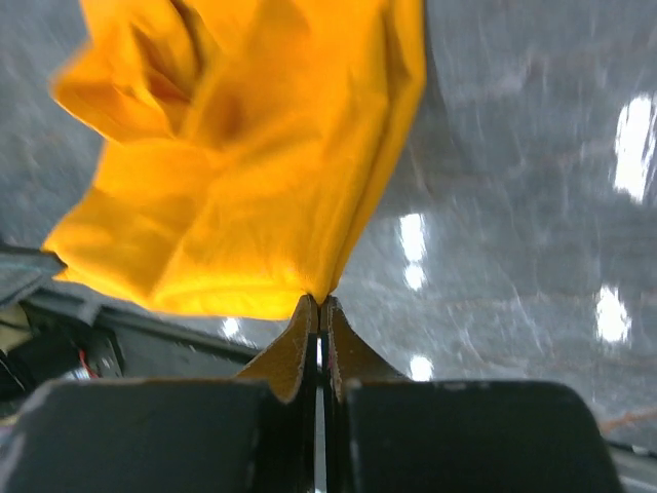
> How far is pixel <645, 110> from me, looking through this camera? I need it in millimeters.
around 154 millimeters
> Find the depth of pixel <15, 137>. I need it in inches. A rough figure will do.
around 16 inches
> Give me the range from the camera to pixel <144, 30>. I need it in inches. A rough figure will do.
around 9 inches
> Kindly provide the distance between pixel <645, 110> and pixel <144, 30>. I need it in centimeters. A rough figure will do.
around 26 centimeters
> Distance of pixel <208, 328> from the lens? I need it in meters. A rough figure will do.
around 0.36 meters
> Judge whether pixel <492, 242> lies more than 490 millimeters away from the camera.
no
